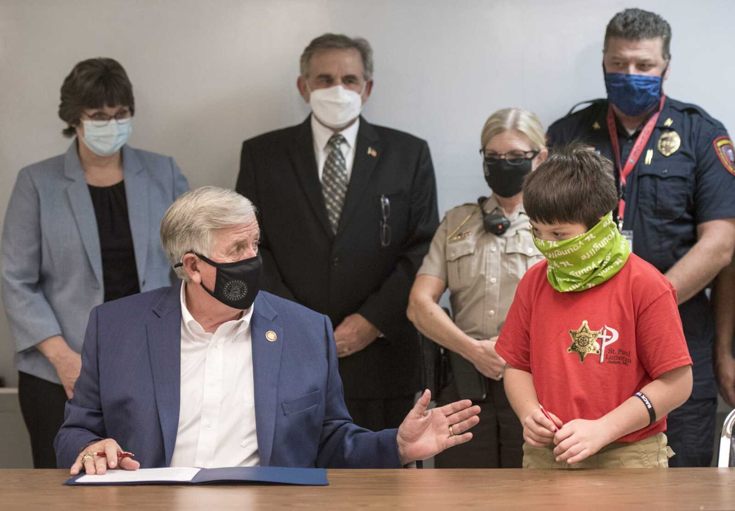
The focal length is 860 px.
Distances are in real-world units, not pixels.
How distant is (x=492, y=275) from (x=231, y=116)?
1.78 m

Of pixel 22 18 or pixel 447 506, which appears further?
pixel 22 18

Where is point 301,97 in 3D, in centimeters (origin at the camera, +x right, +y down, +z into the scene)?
(-34, -82, 444)

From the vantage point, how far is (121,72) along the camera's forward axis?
12.7 ft

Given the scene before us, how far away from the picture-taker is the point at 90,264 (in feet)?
12.3

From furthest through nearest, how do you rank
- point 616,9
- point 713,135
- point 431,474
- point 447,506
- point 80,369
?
point 616,9 > point 713,135 > point 80,369 > point 431,474 > point 447,506

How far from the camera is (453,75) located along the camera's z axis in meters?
4.36

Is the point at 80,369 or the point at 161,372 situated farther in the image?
the point at 80,369

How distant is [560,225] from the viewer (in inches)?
92.3

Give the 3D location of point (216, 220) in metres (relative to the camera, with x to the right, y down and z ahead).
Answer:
(-0.43, -0.10, 2.42)

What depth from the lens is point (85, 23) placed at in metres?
4.36

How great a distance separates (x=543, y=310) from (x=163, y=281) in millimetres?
1961

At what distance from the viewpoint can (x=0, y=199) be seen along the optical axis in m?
4.45

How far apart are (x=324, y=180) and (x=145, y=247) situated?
855 mm

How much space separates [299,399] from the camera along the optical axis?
2404 millimetres

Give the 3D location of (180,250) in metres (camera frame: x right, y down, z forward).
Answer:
(-0.54, -0.02, 2.46)

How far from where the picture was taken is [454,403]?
2199mm

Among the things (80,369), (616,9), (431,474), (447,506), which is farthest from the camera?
(616,9)

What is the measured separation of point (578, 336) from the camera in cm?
237

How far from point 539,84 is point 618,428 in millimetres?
2524

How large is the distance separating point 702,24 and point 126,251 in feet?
9.84

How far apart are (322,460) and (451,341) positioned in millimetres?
976

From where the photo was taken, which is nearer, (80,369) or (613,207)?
(613,207)
